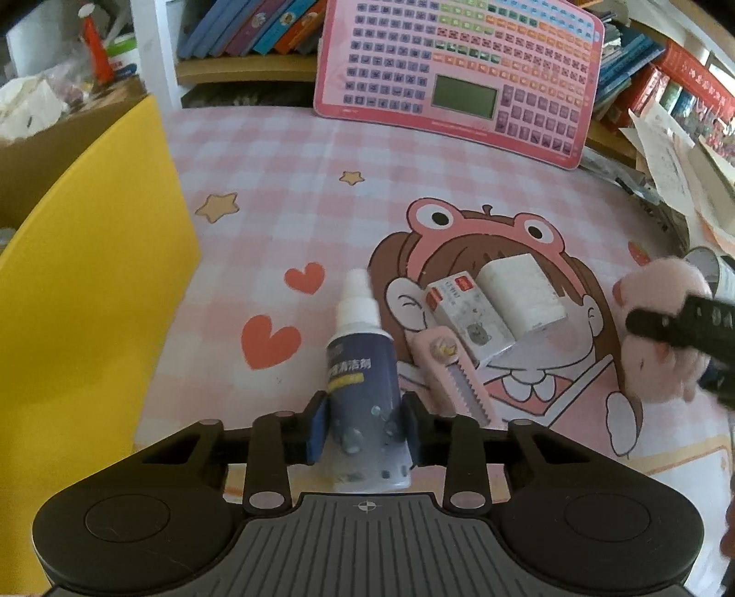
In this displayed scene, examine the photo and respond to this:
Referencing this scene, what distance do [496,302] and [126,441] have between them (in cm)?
22.2

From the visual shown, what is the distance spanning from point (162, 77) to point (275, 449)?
0.460 metres

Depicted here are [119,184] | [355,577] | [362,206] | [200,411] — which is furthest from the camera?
[362,206]

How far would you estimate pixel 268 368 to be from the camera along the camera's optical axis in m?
0.178

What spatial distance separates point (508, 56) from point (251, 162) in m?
0.294

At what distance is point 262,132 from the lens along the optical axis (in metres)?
0.300

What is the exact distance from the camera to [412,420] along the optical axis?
0.113 m

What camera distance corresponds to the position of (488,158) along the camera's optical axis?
0.319m

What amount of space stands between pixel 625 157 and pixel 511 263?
0.340m

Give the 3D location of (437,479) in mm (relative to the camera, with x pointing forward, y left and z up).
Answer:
(153, -34, -80)

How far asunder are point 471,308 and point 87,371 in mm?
200

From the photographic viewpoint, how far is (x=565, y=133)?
31.2cm

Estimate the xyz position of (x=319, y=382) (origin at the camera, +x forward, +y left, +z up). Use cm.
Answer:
(17.7, 2.6, -3.4)

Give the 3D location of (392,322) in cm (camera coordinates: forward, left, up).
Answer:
(20.1, -1.4, -0.3)

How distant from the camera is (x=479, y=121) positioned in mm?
317

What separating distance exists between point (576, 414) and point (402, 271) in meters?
0.147

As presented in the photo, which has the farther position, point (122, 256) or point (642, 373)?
point (642, 373)

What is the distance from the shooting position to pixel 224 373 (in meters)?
0.173

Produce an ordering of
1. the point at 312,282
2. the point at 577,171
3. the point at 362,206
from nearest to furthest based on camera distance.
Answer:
the point at 312,282 < the point at 362,206 < the point at 577,171

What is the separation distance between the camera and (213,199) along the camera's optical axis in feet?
0.796

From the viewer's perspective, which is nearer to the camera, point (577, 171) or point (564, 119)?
point (564, 119)

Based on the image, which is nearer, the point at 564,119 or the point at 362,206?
the point at 362,206

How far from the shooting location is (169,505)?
52 mm
